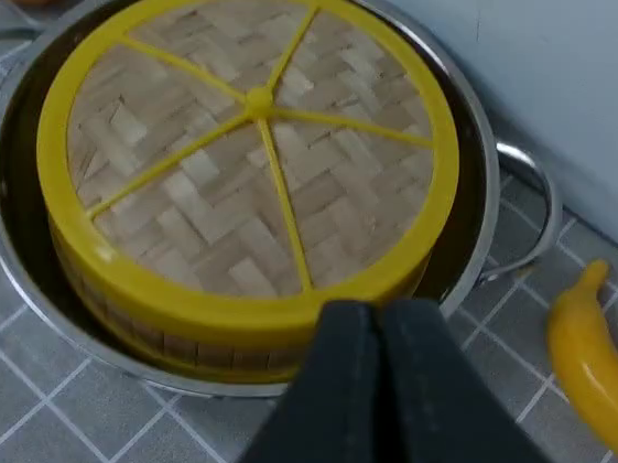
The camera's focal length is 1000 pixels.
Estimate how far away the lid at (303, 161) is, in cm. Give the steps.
Real size: about 22.0 cm
Endpoints: (38, 161), (457, 161)
Size in the image = 457 - 38 = 419 px
Depth = focal length * real size / size in the image = 1000 * 22.0 / 419 = 52.5 cm
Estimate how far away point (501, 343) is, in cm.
58.6
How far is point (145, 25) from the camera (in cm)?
57.0
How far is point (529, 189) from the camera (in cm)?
65.2
